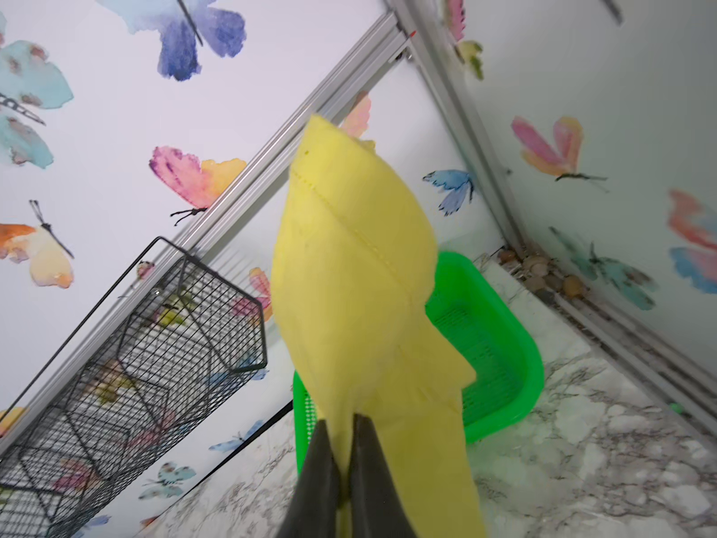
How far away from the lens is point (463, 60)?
35.4 centimetres

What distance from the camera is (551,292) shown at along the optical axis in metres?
0.51

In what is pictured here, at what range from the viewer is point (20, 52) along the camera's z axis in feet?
0.90

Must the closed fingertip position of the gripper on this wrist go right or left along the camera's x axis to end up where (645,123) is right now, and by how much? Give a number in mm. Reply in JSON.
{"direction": "right", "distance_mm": 210}

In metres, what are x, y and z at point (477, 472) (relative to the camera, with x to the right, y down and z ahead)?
(0.153, 0.247, 0.408)

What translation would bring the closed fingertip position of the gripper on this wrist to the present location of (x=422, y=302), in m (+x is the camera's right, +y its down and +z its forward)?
(0.031, -0.039, 0.018)

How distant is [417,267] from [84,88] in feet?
1.38

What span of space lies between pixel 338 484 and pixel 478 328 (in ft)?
1.55

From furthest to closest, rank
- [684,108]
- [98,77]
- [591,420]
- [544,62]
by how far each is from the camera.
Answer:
[591,420]
[98,77]
[544,62]
[684,108]

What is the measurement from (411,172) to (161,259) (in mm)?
392

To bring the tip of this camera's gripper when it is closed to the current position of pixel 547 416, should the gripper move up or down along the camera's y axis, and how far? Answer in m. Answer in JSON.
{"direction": "down", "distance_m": 0.122}

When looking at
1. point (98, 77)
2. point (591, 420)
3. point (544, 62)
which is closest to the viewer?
point (544, 62)

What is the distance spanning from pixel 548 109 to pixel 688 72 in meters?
0.12

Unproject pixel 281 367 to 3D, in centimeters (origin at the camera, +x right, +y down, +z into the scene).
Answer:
(-16.3, 19.1, 62.0)

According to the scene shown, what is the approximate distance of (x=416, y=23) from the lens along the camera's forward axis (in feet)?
1.17

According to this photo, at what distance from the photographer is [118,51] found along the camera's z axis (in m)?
0.30

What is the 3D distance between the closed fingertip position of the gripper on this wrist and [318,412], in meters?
0.01

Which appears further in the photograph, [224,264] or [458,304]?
[458,304]

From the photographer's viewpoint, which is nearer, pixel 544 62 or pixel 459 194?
pixel 544 62

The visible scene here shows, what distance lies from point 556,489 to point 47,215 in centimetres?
68.9

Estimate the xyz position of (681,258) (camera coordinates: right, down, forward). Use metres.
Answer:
(0.278, -0.009, 0.286)

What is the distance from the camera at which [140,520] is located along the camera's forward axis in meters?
0.72

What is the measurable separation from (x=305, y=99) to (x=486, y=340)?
16.40 inches

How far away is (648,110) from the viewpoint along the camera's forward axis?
0.22m

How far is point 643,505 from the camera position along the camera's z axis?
0.32 metres

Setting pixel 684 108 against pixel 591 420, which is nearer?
pixel 684 108

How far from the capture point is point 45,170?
0.33 meters
